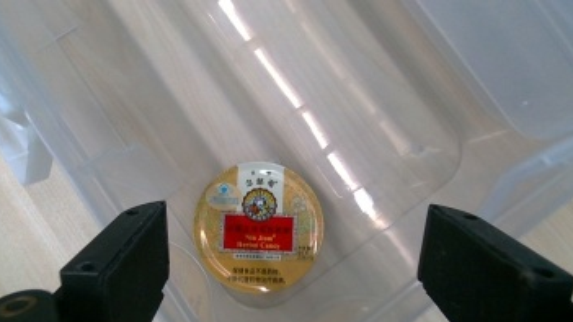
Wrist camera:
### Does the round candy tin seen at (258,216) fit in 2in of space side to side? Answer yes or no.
No

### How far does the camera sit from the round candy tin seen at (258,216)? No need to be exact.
Approximately 19cm.

